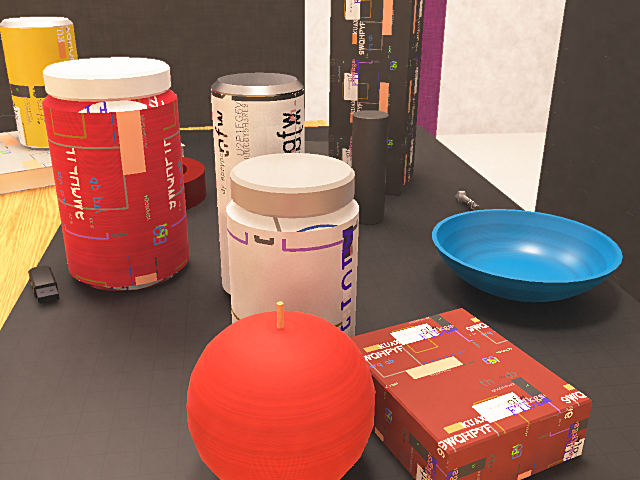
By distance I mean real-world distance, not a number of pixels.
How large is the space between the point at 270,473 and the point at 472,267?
0.666 feet

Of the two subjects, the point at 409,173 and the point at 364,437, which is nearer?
the point at 364,437

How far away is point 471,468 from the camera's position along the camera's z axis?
0.251m

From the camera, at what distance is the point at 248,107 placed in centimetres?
35.2

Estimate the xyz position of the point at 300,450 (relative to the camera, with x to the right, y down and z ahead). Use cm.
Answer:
(-0.7, 7.3, 22.6)

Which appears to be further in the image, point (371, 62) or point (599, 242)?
point (371, 62)

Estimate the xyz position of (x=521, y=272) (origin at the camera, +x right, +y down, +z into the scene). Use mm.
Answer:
(136, 22, 441)

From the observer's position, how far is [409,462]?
0.271m

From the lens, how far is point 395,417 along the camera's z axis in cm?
27.5

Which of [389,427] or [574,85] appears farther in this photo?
[574,85]

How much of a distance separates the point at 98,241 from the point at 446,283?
22.4 cm

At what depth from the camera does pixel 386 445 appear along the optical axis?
0.287 meters

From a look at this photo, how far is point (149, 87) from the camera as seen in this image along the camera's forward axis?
0.382m

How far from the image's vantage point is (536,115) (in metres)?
3.847

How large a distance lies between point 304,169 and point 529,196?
105.56 inches

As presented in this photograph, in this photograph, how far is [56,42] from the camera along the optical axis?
0.617 m

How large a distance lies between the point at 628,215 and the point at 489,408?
0.675 metres
